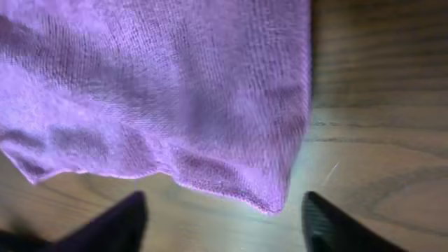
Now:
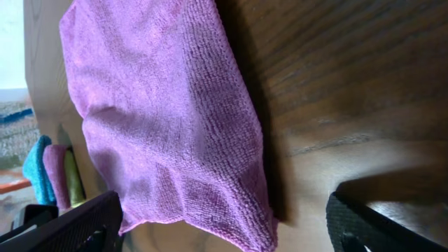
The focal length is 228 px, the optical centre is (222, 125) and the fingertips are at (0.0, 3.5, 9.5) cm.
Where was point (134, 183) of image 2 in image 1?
[62, 131]
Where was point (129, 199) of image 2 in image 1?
[66, 153]
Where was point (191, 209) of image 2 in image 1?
[193, 175]
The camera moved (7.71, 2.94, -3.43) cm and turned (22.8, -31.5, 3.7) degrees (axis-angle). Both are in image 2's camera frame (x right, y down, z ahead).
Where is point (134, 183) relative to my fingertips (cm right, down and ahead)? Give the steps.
Match in image 1: (62, 131)
Lens distortion: small
Without the rotation = (62, 131) rotated by (-22.8, 31.5, -3.7) degrees = (206, 225)
Disparity in x = 206 − 134 = 72 px
Pixels from centre = 206 − 222 = -16 px
Depth = (focal length × move right − pixels from centre × move ahead) ÷ disparity = (228 × 7.71 − (-16) × (-3.43)) ÷ 72 = (1757.88 − 54.88) ÷ 72 = 1703 ÷ 72 = 23.7 cm
Right of the camera = (x − centre x) × depth ÷ focal length = (134 − 222) × 23.7 ÷ 228 = -9.1 cm
Down from the camera = (y − centre y) × depth ÷ focal length = (183 − 125) × 23.7 ÷ 228 = 6.0 cm
From the fingertips = (right, down, depth) − fingertips = (-9.1, 6.0, 23.7) − (0.0, 3.5, 9.5) = (-9.1, 2.5, 14.2) cm
Between the fingers? no
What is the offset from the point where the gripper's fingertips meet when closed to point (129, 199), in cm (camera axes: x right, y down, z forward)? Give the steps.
Match in image 1: (66, 153)
Lens distortion: small
Without the rotation = (66, 153) rotated by (-22.8, 31.5, -3.7) degrees = (207, 248)
Disparity in x = 207 − 129 = 78 px
Pixels from centre = 207 − 222 = -15 px
Depth = (focal length × move right − pixels from centre × move ahead) ÷ disparity = (228 × 7.71 − (-15) × (-3.43)) ÷ 78 = (1757.88 − 51.45) ÷ 78 = 1706.43 ÷ 78 = 21.9 cm
Right of the camera = (x − centre x) × depth ÷ focal length = (129 − 222) × 21.9 ÷ 228 = -8.9 cm
Down from the camera = (y − centre y) × depth ÷ focal length = (199 − 125) × 21.9 ÷ 228 = 7.1 cm
From the fingertips = (right, down, depth) − fingertips = (-8.9, 7.1, 21.9) − (0.0, 3.5, 9.5) = (-8.9, 3.6, 12.4) cm
Between the fingers? no
